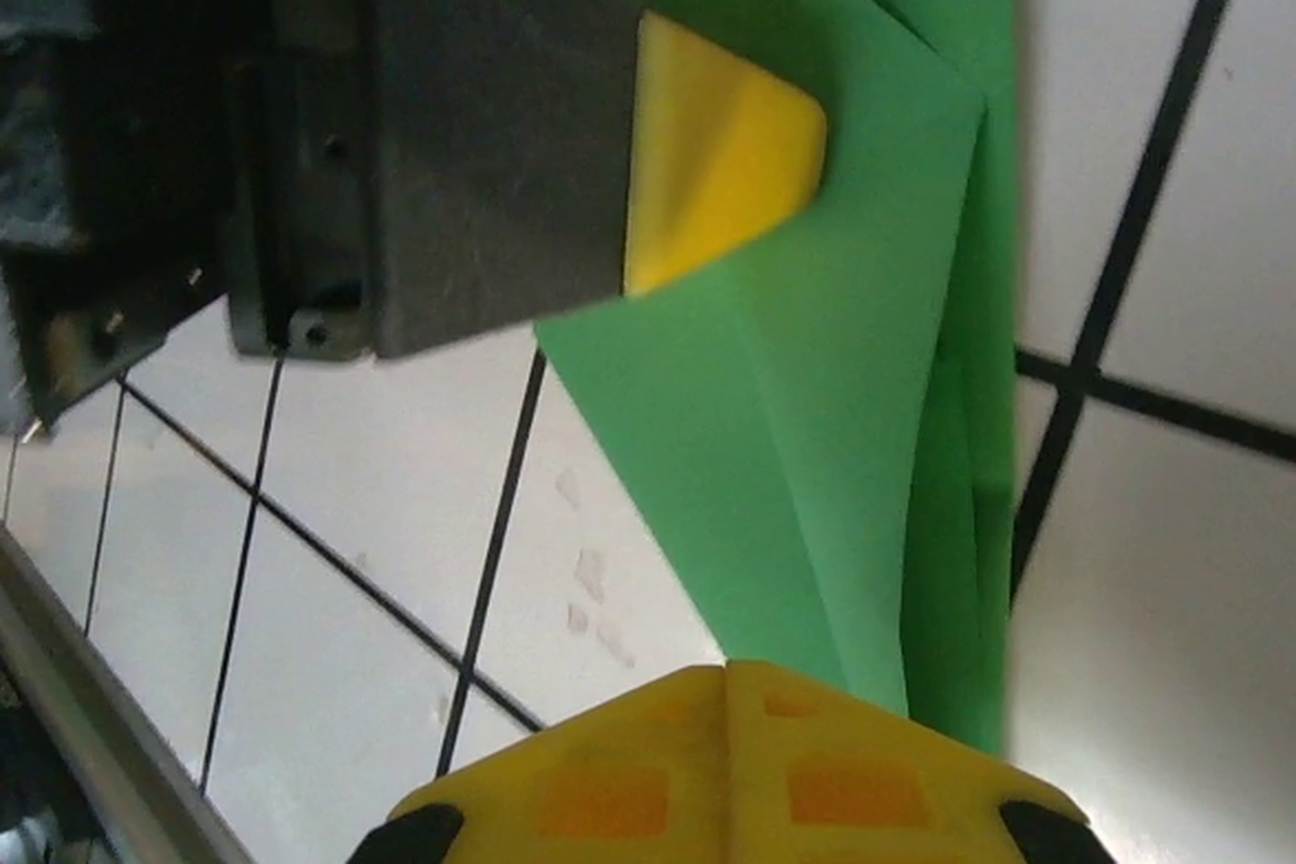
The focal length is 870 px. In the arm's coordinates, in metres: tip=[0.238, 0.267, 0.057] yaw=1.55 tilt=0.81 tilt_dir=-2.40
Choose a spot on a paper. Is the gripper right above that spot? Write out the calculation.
Paper: pixel (816, 468)
Spot straight below the gripper: (902, 639)
Error right in the image ≈ -0.013 m
Error up in the image ≈ 0.026 m
Image right, in the arm's axes = (cos(yaw), sin(yaw)) = (cos(1.55), sin(1.55)) = (0.021, 1.000)
Image up, in the arm's axes = (-sin(yaw), cos(yaw)) = (-1.000, 0.021)
Move = error right × image right + error up × image up = -0.013 × (0.021, 1.000) + 0.026 × (-1.000, 0.021) = (-0.026, -0.012) m
Goal = tip + move = (0.238, 0.267) + (-0.026, -0.012) = (0.212, 0.255) m
Distance to move = √((-0.026)² + (-0.012)²) = 0.029 m
Lined up (within 0.02 m)? 0.029 ≥ 0.02, so no
